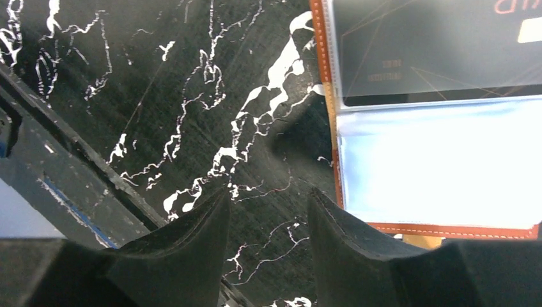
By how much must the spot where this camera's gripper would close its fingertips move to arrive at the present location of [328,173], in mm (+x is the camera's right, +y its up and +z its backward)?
(39, 8, -32)

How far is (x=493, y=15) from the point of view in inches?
4.83

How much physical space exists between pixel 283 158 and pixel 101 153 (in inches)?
6.95

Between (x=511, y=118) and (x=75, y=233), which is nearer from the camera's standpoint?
(x=511, y=118)

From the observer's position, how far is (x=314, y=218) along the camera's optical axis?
127mm

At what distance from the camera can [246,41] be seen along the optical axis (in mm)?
167

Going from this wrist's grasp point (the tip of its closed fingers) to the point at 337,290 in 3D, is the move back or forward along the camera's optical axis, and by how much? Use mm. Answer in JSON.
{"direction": "back", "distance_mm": 67}

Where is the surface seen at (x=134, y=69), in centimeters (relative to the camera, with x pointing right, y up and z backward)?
(-10.1, 6.4, -20.3)

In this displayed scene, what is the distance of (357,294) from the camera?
0.210 ft

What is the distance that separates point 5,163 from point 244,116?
1.039ft

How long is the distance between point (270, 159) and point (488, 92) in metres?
0.13

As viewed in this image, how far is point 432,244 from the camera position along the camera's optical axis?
175 millimetres

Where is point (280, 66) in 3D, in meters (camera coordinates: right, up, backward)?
(0.005, 0.053, -0.166)

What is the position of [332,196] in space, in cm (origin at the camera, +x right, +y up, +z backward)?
(4.1, -2.7, -18.8)

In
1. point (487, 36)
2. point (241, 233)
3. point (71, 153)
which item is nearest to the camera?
point (487, 36)

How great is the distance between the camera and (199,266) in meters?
0.09

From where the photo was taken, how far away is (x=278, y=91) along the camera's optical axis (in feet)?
0.56

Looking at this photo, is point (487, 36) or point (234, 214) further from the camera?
point (234, 214)

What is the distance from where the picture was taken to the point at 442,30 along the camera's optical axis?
131 mm

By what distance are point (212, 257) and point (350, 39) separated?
12.6 centimetres

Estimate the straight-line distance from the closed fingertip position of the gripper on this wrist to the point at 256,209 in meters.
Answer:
0.07

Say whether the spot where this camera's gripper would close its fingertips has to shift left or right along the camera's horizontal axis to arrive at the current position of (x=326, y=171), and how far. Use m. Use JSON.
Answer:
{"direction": "right", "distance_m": 0.038}

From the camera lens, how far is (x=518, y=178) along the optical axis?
0.14 meters

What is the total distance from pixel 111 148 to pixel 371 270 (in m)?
0.25

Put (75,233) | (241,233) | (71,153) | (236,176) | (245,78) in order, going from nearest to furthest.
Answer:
(245,78) < (236,176) < (241,233) < (71,153) < (75,233)

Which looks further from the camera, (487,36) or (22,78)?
(22,78)

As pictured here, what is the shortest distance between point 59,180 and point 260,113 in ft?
0.84
